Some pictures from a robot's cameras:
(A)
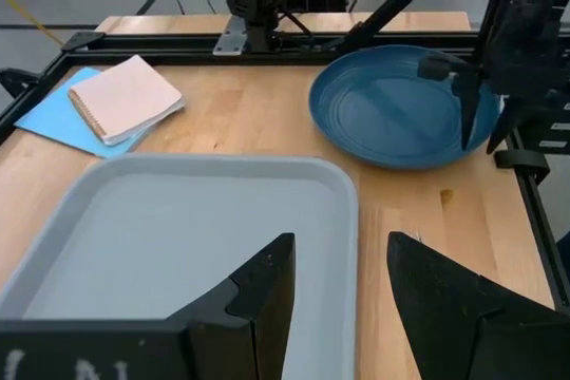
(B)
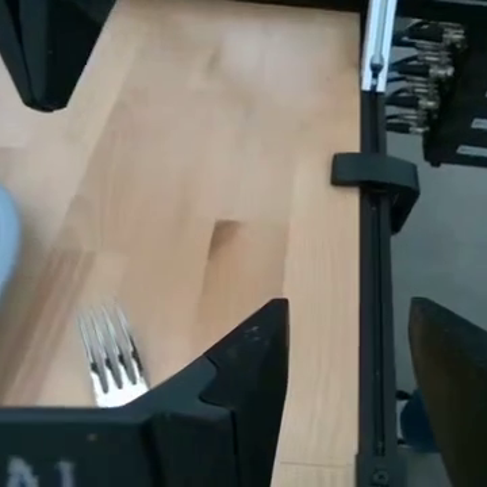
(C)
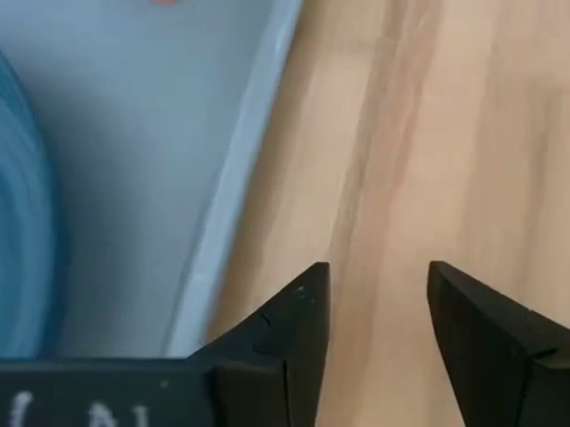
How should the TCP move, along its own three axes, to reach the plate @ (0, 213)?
Left 14.7 cm; up 0.4 cm; forward 4.7 cm.

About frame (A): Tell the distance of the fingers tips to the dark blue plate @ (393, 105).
~42.1 cm.

